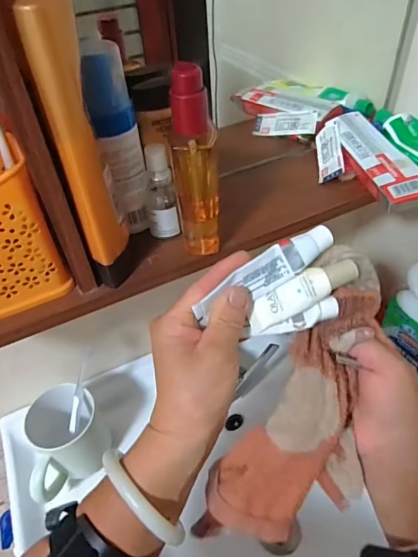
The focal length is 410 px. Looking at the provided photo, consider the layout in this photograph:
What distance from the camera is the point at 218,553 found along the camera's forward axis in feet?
1.810

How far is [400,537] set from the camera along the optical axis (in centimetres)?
28.4

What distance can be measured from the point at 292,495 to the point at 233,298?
0.465 feet

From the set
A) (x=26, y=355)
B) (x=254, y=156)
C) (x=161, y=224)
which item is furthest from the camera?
(x=26, y=355)

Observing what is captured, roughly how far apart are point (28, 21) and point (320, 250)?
0.735ft

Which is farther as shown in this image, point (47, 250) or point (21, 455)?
point (21, 455)

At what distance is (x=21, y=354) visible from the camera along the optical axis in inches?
22.82

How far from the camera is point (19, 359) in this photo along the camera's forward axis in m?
0.580

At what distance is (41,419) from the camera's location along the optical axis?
49.0cm

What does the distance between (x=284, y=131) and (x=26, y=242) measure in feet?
1.151

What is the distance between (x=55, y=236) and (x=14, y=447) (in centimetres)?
37.1

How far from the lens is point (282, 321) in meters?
0.292

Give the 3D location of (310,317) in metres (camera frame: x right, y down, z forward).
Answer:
(0.074, 0.029, 0.298)

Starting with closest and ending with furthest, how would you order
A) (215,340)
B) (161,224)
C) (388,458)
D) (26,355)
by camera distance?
(215,340), (388,458), (161,224), (26,355)

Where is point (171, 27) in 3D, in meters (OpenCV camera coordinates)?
(-0.159, -1.057, 1.702)

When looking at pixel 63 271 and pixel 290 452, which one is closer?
pixel 290 452

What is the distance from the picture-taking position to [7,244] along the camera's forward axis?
0.295m

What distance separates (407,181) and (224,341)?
25.3 cm

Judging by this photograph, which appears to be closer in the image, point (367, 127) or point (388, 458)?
point (388, 458)

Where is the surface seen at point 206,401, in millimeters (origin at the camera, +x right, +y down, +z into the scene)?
(-1, 76, 253)

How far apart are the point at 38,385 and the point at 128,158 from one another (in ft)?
1.352

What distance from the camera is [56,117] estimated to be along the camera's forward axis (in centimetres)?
24.6

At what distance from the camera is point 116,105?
32.7 centimetres
